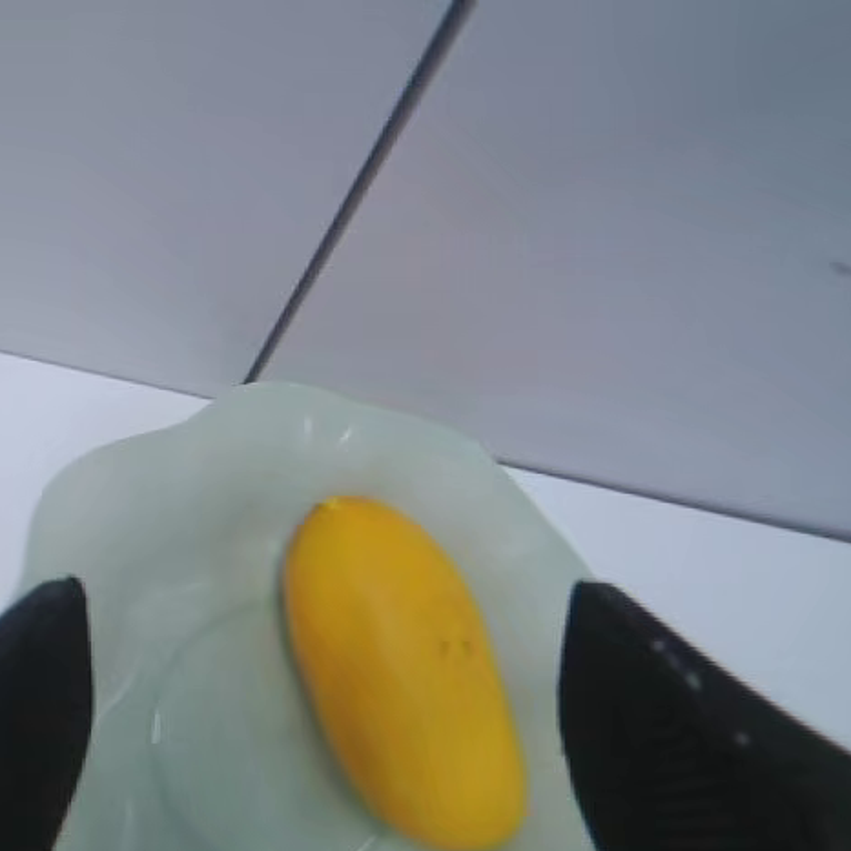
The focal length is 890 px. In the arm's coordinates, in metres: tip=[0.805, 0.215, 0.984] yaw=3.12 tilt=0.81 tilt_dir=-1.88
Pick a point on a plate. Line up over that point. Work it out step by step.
Plate: at (208, 779)
Going straight down, the gripper lands at: (140, 737)
Gap right in the image ≈ 0.023 m
Gap up in the image ≈ -0.013 m
Image right, in the arm's axes = (cos(yaw), sin(yaw)) = (cos(3.12), sin(3.12)) = (-1.000, 0.022)
Image up, in the arm's axes = (-sin(yaw), cos(yaw)) = (-0.022, -1.000)
Move = gap right × image right + gap up × image up = 0.023 × (-1.000, 0.022) + (-0.013) × (-0.022, -1.000) = (-0.023, 0.014) m
New position = tip + move = (0.805, 0.215) + (-0.023, 0.014) = (0.782, 0.229) m
Distance to move = √((-0.023)² + 0.014²) = 0.027 m
Already lined up (within 0.02 m)? 0.027 ≥ 0.02, so no
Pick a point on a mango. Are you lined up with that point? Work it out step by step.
Mango: at (387, 629)
Going straight down, the gripper lands at: (140, 737)
Gap right in the image ≈ 0.068 m
Gap up in the image ≈ 0.030 m
Image right, in the arm's axes = (cos(yaw), sin(yaw)) = (cos(3.12), sin(3.12)) = (-1.000, 0.022)
Image up, in the arm's axes = (-sin(yaw), cos(yaw)) = (-0.022, -1.000)
Move = gap right × image right + gap up × image up = 0.068 × (-1.000, 0.022) + 0.030 × (-0.022, -1.000) = (-0.069, -0.029) m
New position = tip + move = (0.805, 0.215) + (-0.069, -0.029) = (0.736, 0.186) m
Distance to move = √((-0.069)² + (-0.029)²) = 0.075 m
Lined up (within 0.02 m)? 0.075 ≥ 0.02, so no
